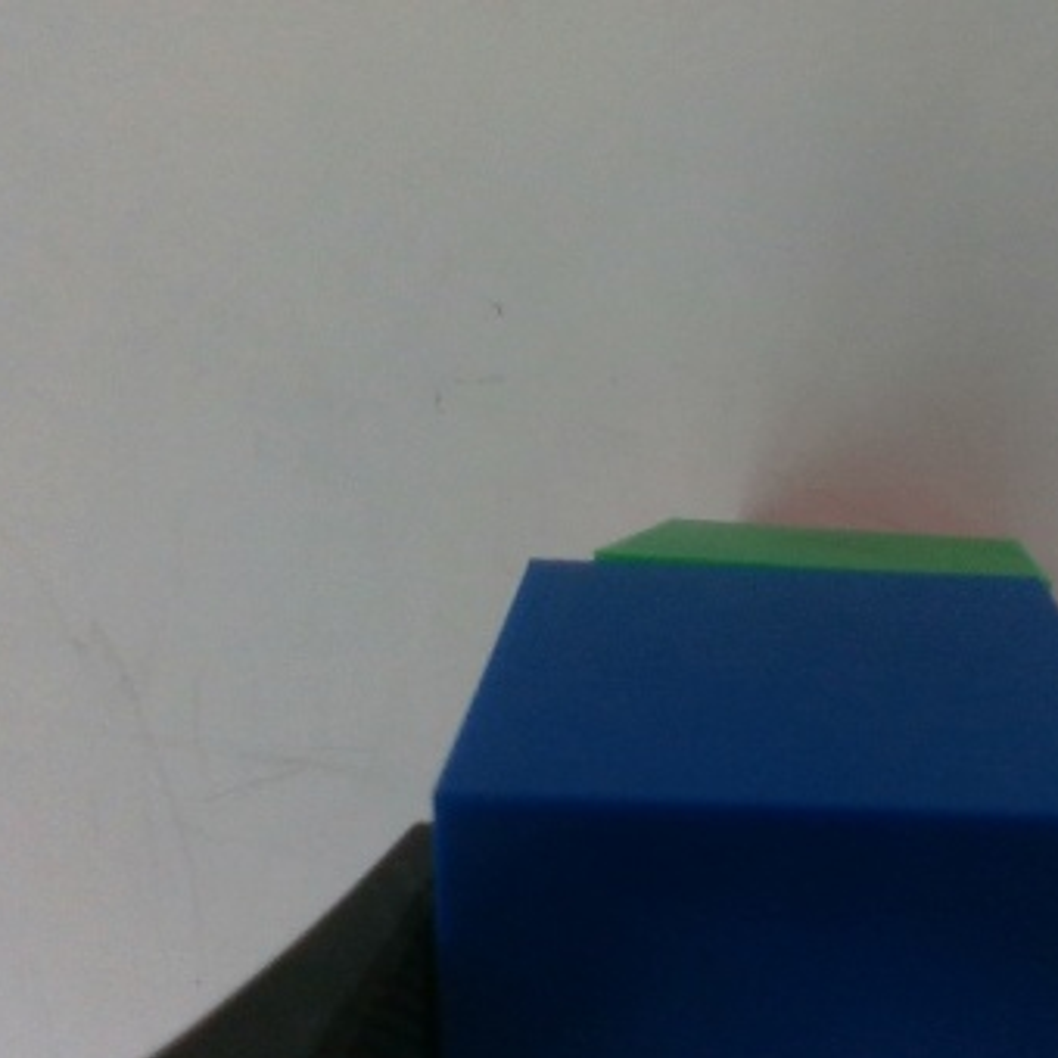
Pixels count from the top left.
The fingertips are 13.3 cm off the table.
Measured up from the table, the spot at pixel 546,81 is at 0.0 cm.
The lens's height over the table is 24.9 cm.
